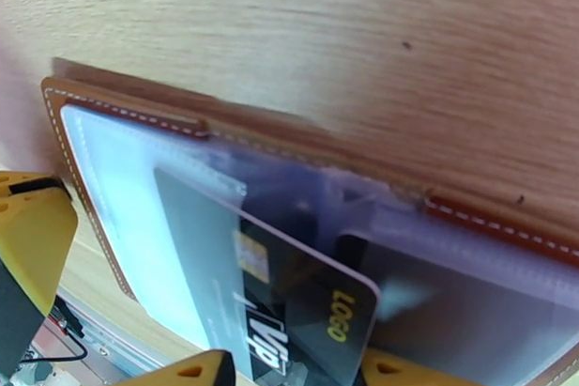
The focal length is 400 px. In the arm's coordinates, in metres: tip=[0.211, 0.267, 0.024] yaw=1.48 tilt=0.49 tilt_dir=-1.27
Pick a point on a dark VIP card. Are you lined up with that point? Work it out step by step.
Dark VIP card: pixel (293, 313)
Going straight down, the gripper lands at: (293, 363)
Offset right in the image: about -0.002 m
Offset up in the image: about 0.021 m
Image right, in the arm's axes = (cos(yaw), sin(yaw)) = (cos(1.48), sin(1.48)) = (0.091, 0.996)
Image up, in the arm's axes = (-sin(yaw), cos(yaw)) = (-0.996, 0.091)
Move = offset right * image right + offset up * image up = -0.002 * (0.091, 0.996) + 0.021 * (-0.996, 0.091) = (-0.021, 0.000) m
Goal = tip + move = (0.211, 0.267) + (-0.021, 0.000) = (0.190, 0.267) m
Distance to move = sqrt((-0.021)^2 + 0.000^2) = 0.021 m
Lined up (within 0.02 m)? 0.021 >= 0.02, so no
